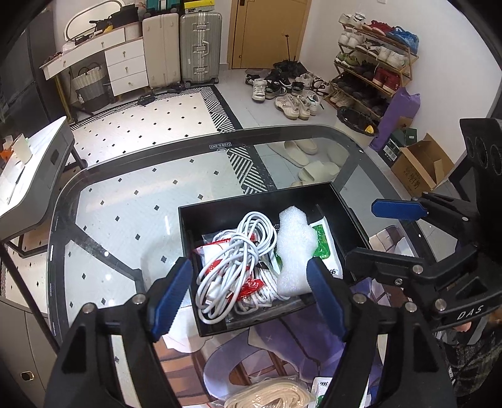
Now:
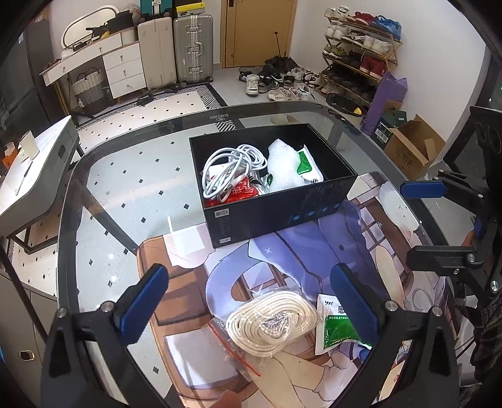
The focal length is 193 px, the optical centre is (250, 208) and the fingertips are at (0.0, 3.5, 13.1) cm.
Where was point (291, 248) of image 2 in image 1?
[293, 334]
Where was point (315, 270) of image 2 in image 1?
[315, 354]
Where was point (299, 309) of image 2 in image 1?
[294, 396]
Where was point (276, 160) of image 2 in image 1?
[289, 241]
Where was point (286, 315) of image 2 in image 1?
[281, 402]
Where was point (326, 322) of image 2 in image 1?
[318, 400]
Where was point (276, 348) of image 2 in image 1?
out of view
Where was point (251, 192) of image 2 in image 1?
[256, 287]
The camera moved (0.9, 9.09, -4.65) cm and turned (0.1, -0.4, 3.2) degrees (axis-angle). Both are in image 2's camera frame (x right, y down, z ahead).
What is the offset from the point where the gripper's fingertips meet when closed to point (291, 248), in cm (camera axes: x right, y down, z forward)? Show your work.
In image 1: (293, 334)
Lens distortion: too large to triangulate
Estimated depth ≈ 22.5 cm
Right of the camera ≈ 4.9 cm
Down from the camera ≈ 4.8 cm
From the fingertips = (right, down, depth) − fingertips = (4.9, 4.8, 22.5) − (0.0, 3.5, 13.1) = (4.9, 1.3, 9.4) cm
Between the fingers? no
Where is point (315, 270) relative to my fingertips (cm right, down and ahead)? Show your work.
In image 1: (315, 354)
Lens distortion: too large to triangulate
Estimated depth ≈ 21.0 cm
Right of the camera ≈ 7.7 cm
Down from the camera ≈ 7.2 cm
From the fingertips = (right, down, depth) − fingertips = (7.7, 7.2, 21.0) − (0.0, 3.5, 13.1) = (7.7, 3.7, 7.9) cm
Between the fingers? no
